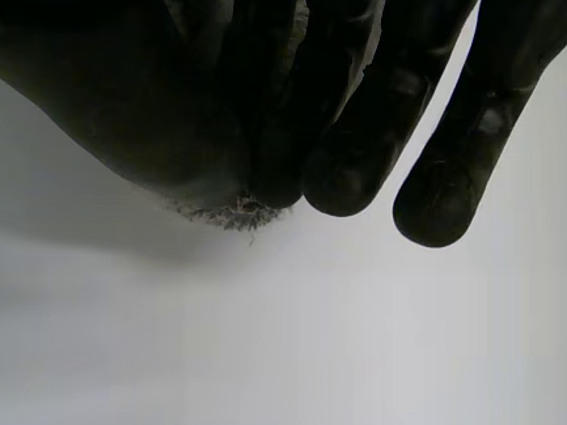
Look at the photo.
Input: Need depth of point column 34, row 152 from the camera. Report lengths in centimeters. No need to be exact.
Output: 22 centimeters
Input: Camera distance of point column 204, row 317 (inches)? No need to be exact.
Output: 10 inches
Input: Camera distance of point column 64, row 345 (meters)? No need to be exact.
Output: 0.22 meters
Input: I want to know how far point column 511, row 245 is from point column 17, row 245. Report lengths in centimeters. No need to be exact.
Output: 41 centimeters
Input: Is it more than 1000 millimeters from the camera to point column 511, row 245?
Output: No
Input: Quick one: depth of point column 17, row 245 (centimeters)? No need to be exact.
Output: 21 centimeters
